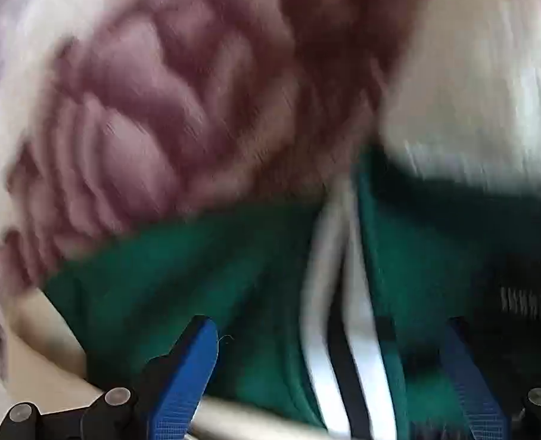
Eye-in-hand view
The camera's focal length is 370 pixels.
Depth of the surface at 482,353 from the viewer?
Answer:
7.6 centimetres
The surface at 482,353 and the surface at 503,394: distance?
Answer:
1.7 centimetres
How much distance separates the camera from the surface at 114,424?
Answer:
6.4 centimetres
